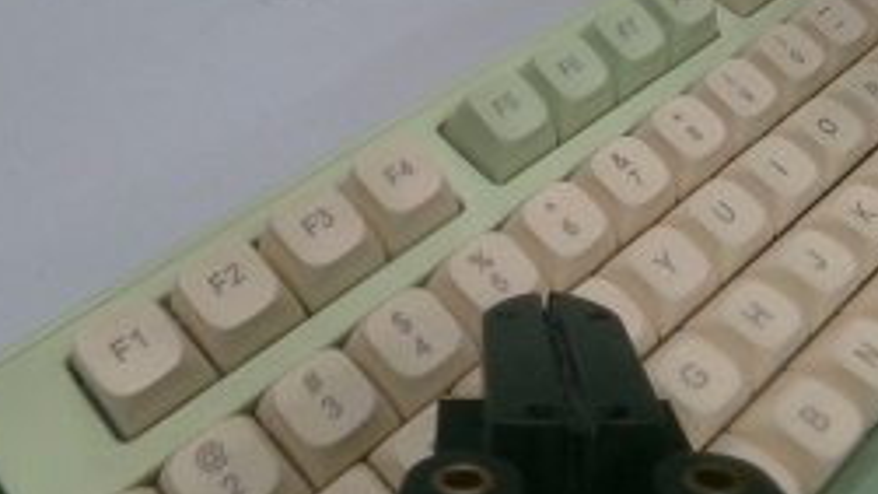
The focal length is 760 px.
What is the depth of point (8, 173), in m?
0.19
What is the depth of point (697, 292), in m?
0.15
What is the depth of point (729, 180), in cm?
15.9
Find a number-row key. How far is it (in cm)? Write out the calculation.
Position in the image: (414, 348)
Edge pixels: (375, 379), (450, 316)
Size in pixels = √((450 - 375)² + (379 - 316)²) = 98 px
True size ≈ 1.7 cm
Distance from the camera = focal length · true size / size in pixels = 760 · 1.7 / 98 = 13.2 cm
